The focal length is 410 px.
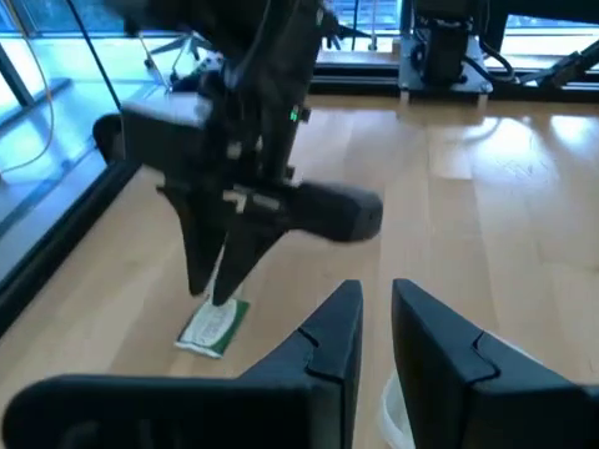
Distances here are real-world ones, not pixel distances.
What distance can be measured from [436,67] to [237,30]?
16.94 inches

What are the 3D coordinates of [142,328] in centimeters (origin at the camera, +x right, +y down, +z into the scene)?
(-12.3, 8.2, 32.5)

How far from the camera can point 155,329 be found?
0.32 metres

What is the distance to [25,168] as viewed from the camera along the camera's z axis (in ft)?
7.42

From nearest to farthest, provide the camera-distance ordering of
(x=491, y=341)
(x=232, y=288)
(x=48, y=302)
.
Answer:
1. (x=491, y=341)
2. (x=232, y=288)
3. (x=48, y=302)

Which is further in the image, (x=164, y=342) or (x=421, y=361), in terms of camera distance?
(x=164, y=342)

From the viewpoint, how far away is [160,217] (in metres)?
0.43

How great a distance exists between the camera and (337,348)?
0.07 metres

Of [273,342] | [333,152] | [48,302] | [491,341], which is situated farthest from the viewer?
[333,152]

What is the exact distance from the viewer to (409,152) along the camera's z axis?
1.588ft

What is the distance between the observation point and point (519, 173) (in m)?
0.44

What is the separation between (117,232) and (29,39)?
12.441ft

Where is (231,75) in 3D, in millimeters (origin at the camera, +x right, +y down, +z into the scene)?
(-37, -81, 224)

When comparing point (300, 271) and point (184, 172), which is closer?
point (184, 172)

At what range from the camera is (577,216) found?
1.244 feet

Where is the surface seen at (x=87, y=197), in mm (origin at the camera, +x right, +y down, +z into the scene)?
(-220, -28, 436)

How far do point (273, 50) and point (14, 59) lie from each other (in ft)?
12.75

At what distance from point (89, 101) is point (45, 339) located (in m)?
2.94

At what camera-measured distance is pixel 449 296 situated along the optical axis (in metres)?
0.32

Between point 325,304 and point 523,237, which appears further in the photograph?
point 523,237

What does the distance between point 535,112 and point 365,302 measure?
0.41m

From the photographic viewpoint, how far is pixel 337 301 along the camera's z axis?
88mm

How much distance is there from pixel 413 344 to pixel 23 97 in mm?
3479
